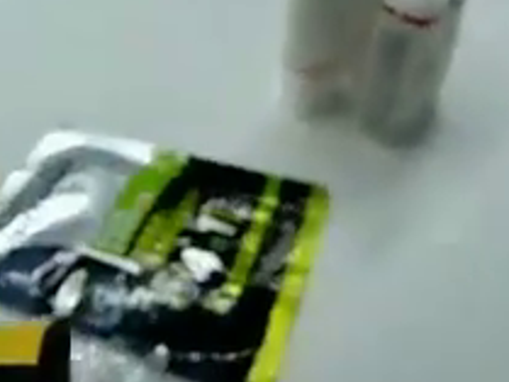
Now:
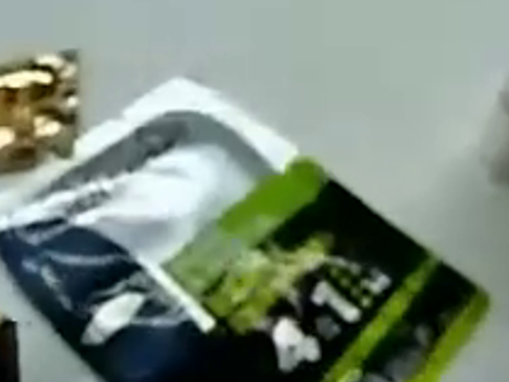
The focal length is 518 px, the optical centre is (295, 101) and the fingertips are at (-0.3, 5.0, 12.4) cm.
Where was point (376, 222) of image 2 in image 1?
[227, 170]
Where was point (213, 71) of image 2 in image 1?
[76, 117]
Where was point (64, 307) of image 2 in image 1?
[34, 297]
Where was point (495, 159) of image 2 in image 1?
[299, 102]
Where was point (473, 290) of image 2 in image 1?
[312, 187]
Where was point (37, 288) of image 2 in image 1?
[9, 294]
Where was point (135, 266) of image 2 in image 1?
[71, 253]
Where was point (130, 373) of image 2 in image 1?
[98, 320]
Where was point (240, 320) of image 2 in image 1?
[157, 260]
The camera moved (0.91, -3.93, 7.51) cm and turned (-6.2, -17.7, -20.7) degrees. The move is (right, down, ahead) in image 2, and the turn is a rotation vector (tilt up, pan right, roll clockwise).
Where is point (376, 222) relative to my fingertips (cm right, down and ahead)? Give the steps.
Match in image 1: (227, 170)
Lens distortion: small
Corrected for the turn = (227, 170) rotated by (6.2, 17.7, 20.7) degrees = (375, 115)
Disparity in y = 115 - 222 = -107 px
Pixels from centre = 115 - 101 = 14 px
Depth = (focal length * move down - pixels from centre * move ahead) / disparity = (518 * (-3.93) - 14 * 7.51) / (-107) = (-2035.74 - 105.14) / (-107) = -2140.88 / (-107) = 20.0 cm
Right of the camera = (x - centre x) * depth / focal length = (376 - 295) * 20.0 / 518 = 3.1 cm
Down from the camera = (y - centre y) * depth / focal length = (222 - 101) * 20.0 / 518 = 4.7 cm
From the fingertips = (right, down, depth) - fingertips = (3.1, 4.7, 20.0) - (-0.3, 5.0, 12.4) = (3.4, -0.3, 7.6) cm
Between the fingers? no
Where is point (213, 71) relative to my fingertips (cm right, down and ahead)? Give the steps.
Match in image 1: (76, 117)
Lens distortion: too large to triangulate
Depth ≈ 23.6 cm
Right of the camera = (x - centre x) * depth / focal length = (213 - 295) * 23.6 / 518 = -3.7 cm
Down from the camera = (y - centre y) * depth / focal length = (71 - 101) * 23.6 / 518 = -1.4 cm
From the fingertips = (right, down, depth) - fingertips = (-3.7, -1.4, 23.6) - (-0.3, 5.0, 12.4) = (-3.4, -6.4, 11.2) cm
Between the fingers? no
